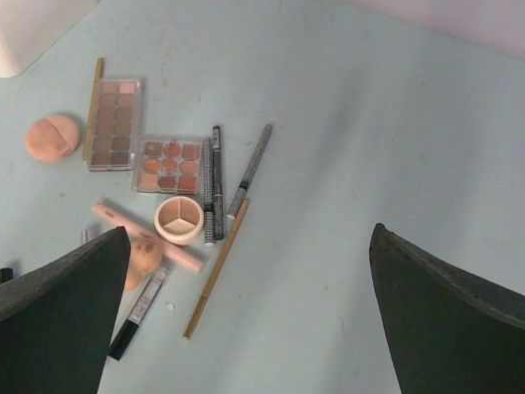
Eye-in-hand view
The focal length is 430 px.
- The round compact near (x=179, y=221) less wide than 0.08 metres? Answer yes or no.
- yes
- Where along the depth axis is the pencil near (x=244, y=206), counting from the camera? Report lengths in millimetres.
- About 456 millimetres from the camera.
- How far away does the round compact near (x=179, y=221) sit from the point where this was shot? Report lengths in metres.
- The depth is 0.433 metres.
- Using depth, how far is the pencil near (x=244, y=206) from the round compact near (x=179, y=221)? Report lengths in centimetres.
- Around 7.0 centimetres, point to point.
